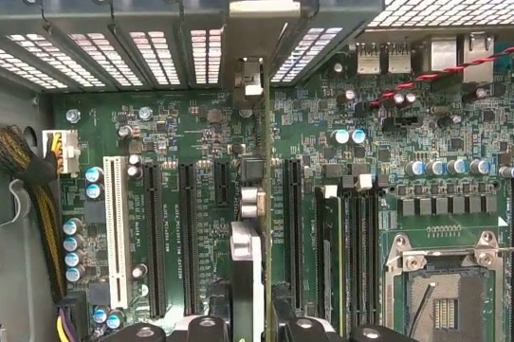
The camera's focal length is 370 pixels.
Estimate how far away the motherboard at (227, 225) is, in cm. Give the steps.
Real span ~ 27.0 cm
Endpoints: (64, 228), (511, 222)
Span in the image = sqrt((511 - 64)**2 + (228 - 222)**2) = 447 px
Depth = focal length * real span / span in the image = 370 * 27.0 / 447 = 22.3 cm
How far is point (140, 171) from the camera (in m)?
0.215
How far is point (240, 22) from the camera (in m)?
0.118
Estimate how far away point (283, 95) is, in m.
0.221
